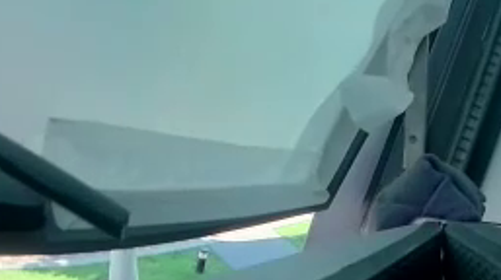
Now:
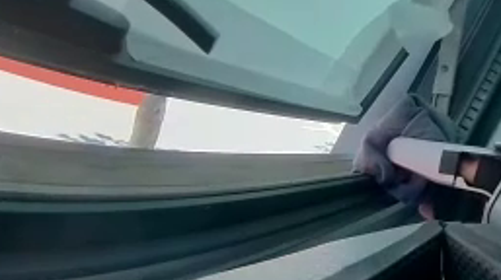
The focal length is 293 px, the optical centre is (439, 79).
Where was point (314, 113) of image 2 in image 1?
[276, 216]
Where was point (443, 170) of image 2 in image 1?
out of view
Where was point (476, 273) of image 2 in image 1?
on the gripper
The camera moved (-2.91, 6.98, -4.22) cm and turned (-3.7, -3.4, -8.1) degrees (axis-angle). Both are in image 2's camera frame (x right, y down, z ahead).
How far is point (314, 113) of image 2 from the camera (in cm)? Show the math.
Match in image 1: (276, 216)
Lens distortion: too large to triangulate
Depth by eye ≈ 36.0 cm
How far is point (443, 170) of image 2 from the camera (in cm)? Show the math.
Match in image 1: out of view, so can't triangulate
Depth by eye ≈ 21.8 cm
